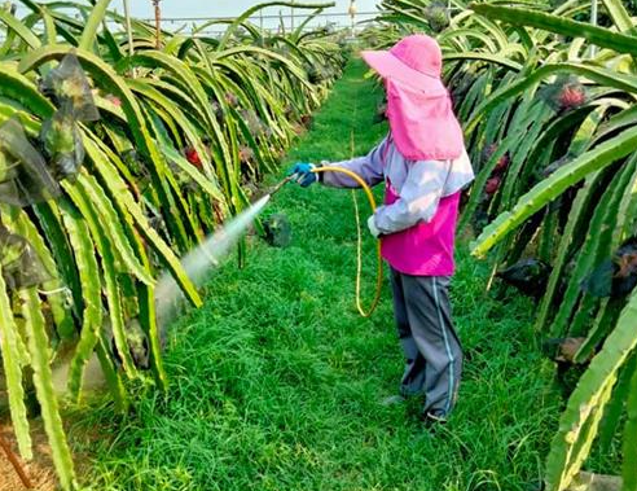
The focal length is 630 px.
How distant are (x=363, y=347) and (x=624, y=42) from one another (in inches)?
51.9

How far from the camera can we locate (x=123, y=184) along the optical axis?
1.48 m

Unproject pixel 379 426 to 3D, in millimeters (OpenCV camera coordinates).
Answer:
(182, 538, 1907)

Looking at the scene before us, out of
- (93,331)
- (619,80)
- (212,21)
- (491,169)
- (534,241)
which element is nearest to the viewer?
(93,331)

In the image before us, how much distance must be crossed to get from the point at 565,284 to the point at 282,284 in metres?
1.14

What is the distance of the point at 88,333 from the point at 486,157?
204 centimetres

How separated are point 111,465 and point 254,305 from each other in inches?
36.2

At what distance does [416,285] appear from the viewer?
192cm

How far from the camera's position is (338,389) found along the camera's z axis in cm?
205

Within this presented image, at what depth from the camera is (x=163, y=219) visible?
2120mm

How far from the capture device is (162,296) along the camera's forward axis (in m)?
2.19

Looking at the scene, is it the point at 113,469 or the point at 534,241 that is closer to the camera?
the point at 113,469

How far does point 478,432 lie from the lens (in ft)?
5.98

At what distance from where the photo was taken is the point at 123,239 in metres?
1.42

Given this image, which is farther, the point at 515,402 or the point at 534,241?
the point at 534,241

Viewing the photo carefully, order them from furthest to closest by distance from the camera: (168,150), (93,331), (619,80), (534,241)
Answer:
(534,241), (168,150), (619,80), (93,331)

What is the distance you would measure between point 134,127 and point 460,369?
1184 millimetres

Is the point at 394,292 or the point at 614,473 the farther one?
the point at 394,292

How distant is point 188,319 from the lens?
2.30 m

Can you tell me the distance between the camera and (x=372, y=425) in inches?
74.6

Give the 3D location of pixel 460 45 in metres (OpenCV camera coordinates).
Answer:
(0.86, -1.22, 3.87)

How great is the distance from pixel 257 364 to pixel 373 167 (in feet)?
2.56

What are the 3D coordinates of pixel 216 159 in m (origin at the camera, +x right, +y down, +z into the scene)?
(-0.38, -0.32, 2.31)
